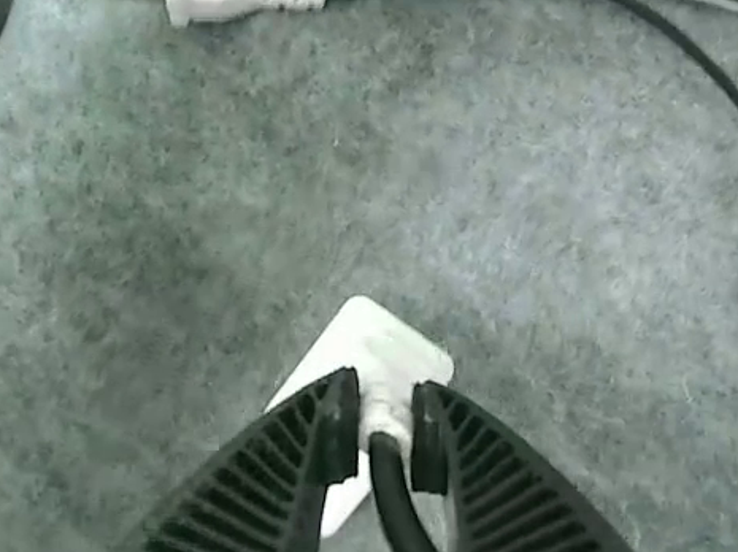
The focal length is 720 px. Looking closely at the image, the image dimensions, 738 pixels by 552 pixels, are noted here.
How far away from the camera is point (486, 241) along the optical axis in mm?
182

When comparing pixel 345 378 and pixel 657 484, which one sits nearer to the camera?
pixel 345 378

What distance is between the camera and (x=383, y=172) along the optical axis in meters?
0.186

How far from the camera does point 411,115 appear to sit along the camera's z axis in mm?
189

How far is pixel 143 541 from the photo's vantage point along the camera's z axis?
91mm

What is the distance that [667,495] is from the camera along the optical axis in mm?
171

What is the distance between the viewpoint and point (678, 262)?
17.8cm

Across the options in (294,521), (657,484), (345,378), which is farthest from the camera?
(657,484)

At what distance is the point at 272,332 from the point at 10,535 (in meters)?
0.075

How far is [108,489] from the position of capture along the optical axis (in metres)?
0.173

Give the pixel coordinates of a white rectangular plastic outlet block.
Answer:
(372, 337)

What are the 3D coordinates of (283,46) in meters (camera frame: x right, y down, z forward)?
(-0.023, -0.061, 0.194)

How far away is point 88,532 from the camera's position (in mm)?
171

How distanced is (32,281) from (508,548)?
138mm

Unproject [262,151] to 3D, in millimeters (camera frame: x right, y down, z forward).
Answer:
(-27, -32, 188)

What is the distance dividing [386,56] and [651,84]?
0.230 feet

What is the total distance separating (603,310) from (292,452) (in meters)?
0.099

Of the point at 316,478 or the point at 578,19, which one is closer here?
the point at 316,478
